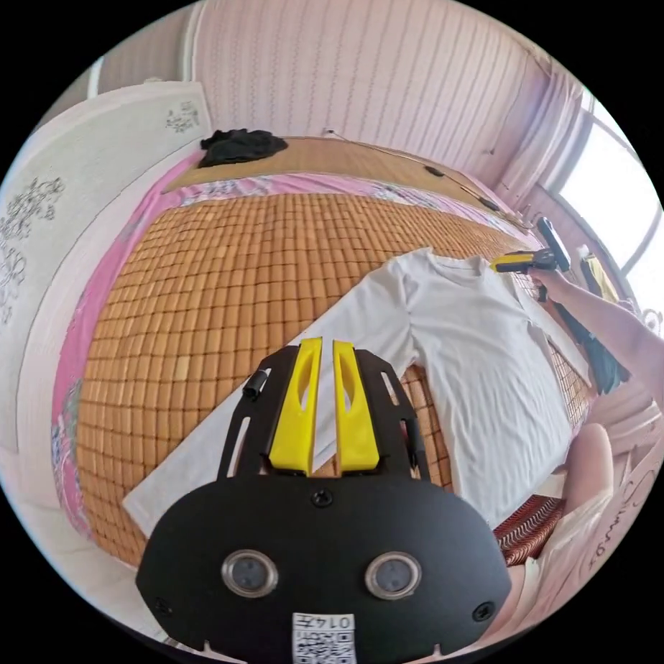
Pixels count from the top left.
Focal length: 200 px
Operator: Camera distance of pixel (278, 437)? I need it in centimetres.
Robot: 6.5 centimetres.
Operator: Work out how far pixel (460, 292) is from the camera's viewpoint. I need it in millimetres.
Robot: It's about 405 millimetres away.
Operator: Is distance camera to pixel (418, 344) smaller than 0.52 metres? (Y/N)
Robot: Y
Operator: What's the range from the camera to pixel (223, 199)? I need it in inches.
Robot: 19.3 inches from the camera.
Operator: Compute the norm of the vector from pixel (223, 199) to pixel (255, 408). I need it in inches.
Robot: approx 26.5 inches
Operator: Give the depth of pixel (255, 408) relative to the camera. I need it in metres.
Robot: The camera is 0.075 metres from pixel (255, 408).
